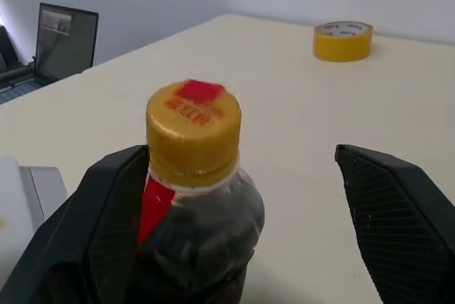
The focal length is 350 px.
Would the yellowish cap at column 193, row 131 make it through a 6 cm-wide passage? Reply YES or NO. YES
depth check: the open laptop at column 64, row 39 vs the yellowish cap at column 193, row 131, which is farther The open laptop
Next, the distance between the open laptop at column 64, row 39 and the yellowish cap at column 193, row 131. Roughly 94.1 cm
